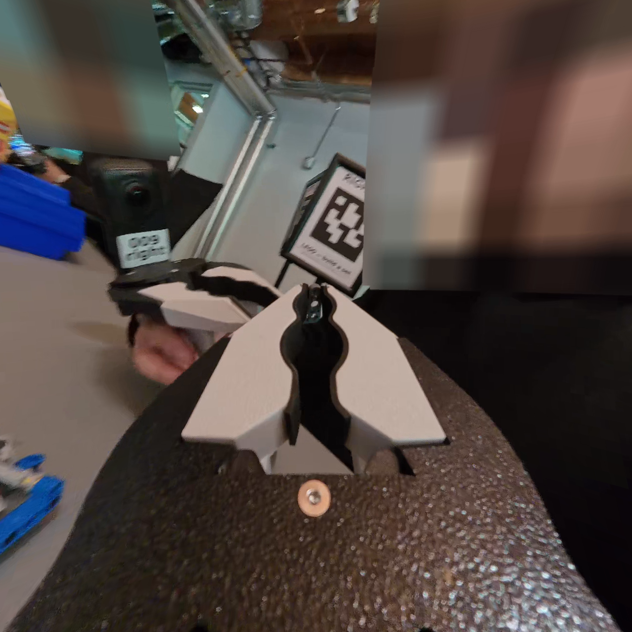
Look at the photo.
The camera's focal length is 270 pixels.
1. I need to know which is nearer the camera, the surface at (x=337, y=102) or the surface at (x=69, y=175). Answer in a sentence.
Of the surface at (x=337, y=102) and the surface at (x=69, y=175), the shallower in depth is the surface at (x=69, y=175).
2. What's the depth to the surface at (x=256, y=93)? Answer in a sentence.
The surface at (x=256, y=93) lies at roughly 315.0cm from the camera.
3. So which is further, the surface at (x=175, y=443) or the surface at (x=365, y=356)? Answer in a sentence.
Of the surface at (x=175, y=443) and the surface at (x=365, y=356), the one with the larger depth is the surface at (x=365, y=356).
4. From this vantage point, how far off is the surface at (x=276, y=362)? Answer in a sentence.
In this image, the depth of the surface at (x=276, y=362) is roughly 8.6cm.
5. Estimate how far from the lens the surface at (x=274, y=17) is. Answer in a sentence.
The surface at (x=274, y=17) is at a depth of 281.7cm.
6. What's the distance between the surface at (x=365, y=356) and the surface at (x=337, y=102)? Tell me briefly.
Straight-line distance, the surface at (x=365, y=356) to the surface at (x=337, y=102): 410.1cm.
